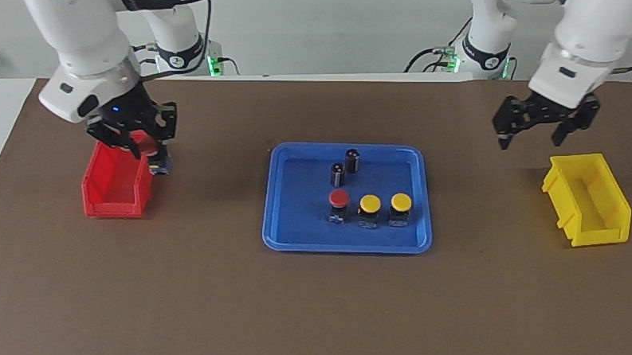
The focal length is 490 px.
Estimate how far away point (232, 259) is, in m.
0.955
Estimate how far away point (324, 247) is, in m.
0.951
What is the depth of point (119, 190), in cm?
103.6
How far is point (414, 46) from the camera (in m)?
1.949
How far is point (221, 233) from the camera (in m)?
0.989
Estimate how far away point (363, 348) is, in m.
0.860
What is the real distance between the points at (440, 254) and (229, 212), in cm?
43.8
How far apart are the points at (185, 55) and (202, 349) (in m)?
0.767
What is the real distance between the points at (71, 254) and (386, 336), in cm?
62.4
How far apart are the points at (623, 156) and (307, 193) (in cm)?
72.8
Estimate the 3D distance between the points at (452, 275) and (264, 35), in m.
1.303
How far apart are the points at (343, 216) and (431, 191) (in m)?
0.202
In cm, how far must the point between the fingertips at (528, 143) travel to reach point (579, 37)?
24.7
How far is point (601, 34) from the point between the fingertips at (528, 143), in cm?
25.4
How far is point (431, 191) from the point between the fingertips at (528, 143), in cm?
28.1
